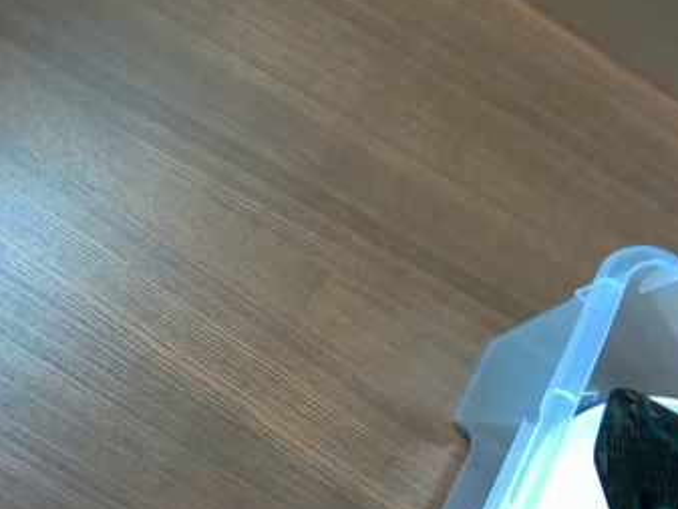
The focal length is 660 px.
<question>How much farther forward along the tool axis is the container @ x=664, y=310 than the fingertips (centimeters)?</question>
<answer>17.1 cm</answer>
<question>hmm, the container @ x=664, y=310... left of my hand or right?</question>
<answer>Right</answer>
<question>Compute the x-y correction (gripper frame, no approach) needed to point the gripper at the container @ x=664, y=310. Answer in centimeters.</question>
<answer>17.1 cm to the right; 10.7 cm down</answer>
